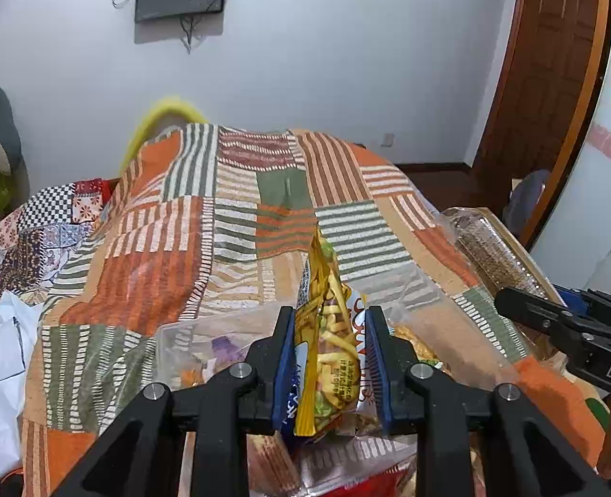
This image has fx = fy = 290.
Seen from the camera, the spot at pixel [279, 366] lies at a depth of 8.6 centimeters.
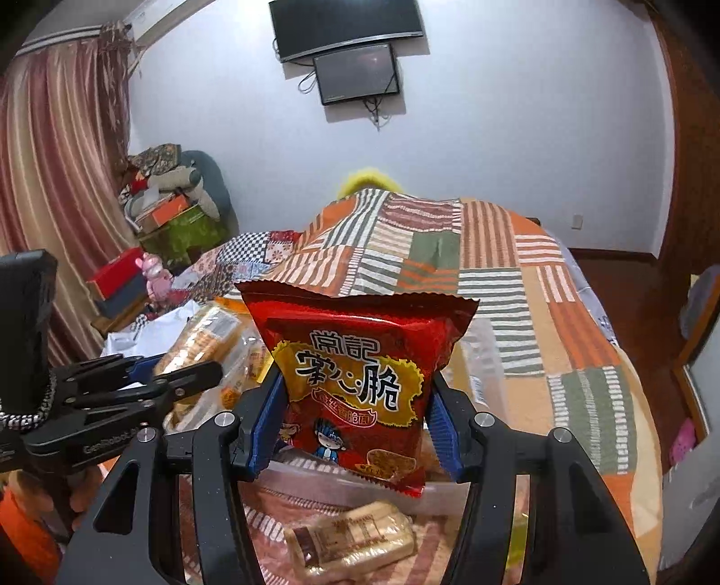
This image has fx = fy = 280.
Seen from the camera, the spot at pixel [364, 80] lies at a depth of 101.7 centimeters.
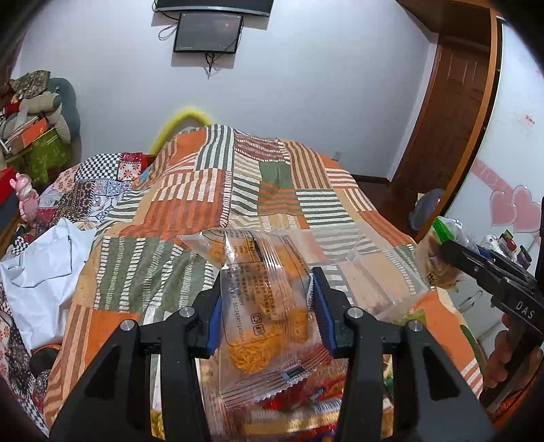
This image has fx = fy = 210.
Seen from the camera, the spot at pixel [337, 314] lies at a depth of 7.6 centimeters.
